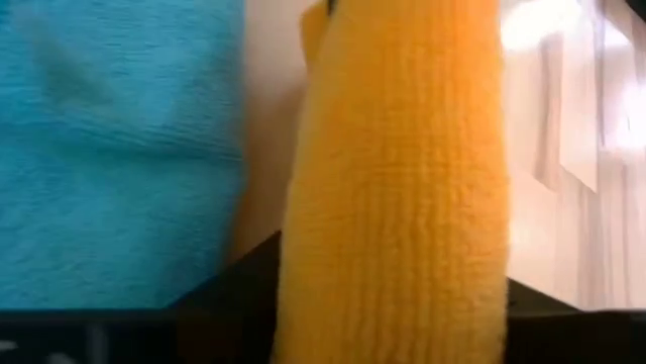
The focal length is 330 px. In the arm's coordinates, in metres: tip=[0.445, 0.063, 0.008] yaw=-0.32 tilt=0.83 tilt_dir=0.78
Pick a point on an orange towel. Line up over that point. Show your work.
Orange towel: at (393, 293)
Spot straight below the gripper: (353, 239)
Gap right in the image ≈ -0.019 m, ignoring height (the point only appears right of the landing spot because of the viewpoint)
Gap up in the image ≈ -0.018 m
Image right, in the arm's axes = (cos(yaw), sin(yaw)) = (cos(-0.32), sin(-0.32)) = (0.949, -0.315)
Image up, in the arm's axes = (-sin(yaw), cos(yaw)) = (0.315, 0.949)
Move = gap right × image right + gap up × image up = -0.019 × (0.949, -0.315) + (-0.018) × (0.315, 0.949) = (-0.024, -0.011) m
New position = tip + move = (0.445, 0.063) + (-0.024, -0.011) = (0.421, 0.052) m
Distance to move = √((-0.024)² + (-0.011)²) = 0.026 m
Already lined up (within 0.02 m)? 0.026 ≥ 0.02, so no
